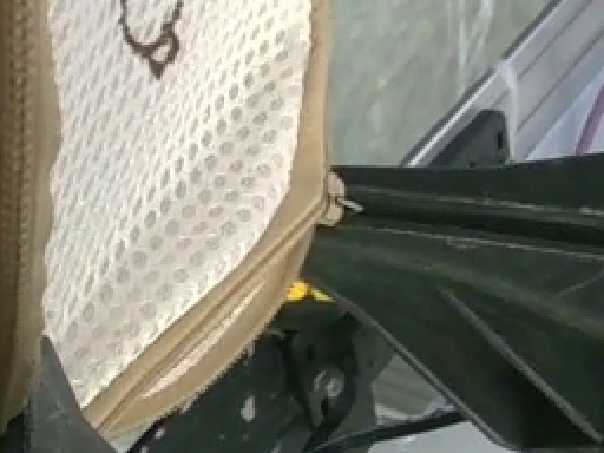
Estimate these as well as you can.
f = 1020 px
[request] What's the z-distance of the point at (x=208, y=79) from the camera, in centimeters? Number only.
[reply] 17
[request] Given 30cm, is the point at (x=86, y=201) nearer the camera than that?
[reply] Yep.
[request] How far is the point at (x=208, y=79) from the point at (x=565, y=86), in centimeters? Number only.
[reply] 52
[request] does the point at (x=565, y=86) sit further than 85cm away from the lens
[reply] Nope.
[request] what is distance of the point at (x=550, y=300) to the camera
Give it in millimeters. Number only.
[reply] 191
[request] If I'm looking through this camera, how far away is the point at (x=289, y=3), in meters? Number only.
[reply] 0.19
